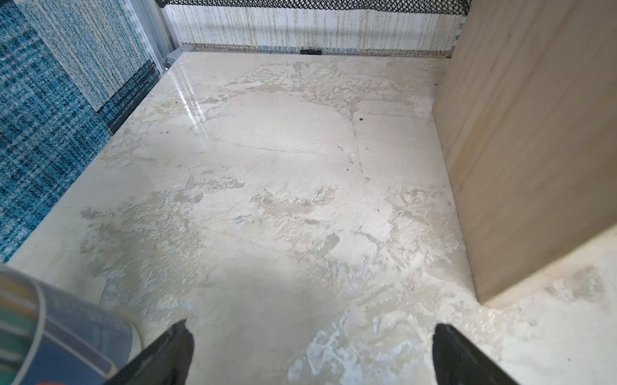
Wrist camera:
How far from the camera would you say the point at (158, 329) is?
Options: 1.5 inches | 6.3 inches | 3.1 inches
6.3 inches
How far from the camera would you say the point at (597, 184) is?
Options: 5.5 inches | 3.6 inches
3.6 inches
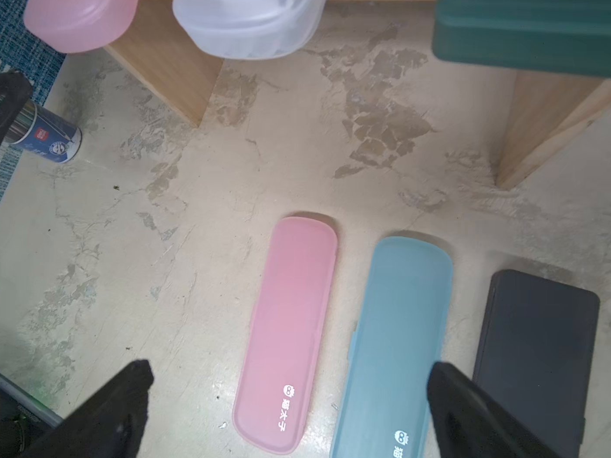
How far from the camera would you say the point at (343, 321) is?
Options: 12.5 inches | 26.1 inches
12.5 inches
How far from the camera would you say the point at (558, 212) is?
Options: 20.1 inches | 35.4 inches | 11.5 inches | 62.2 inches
11.5 inches
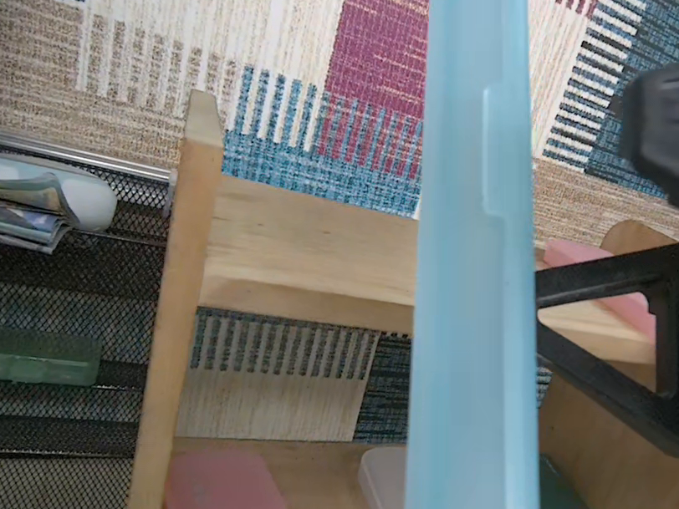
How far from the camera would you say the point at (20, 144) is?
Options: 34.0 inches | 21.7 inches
21.7 inches
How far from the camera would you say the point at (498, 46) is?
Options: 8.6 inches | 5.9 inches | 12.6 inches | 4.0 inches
4.0 inches
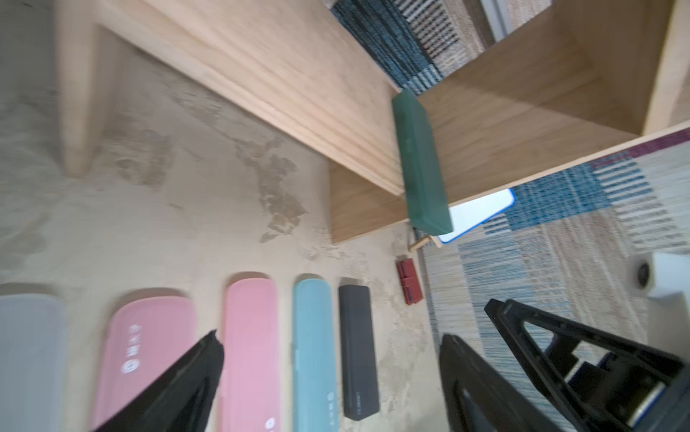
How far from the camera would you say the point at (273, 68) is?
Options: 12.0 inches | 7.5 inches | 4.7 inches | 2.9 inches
7.5 inches
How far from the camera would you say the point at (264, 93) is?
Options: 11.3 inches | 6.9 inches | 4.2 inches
6.9 inches
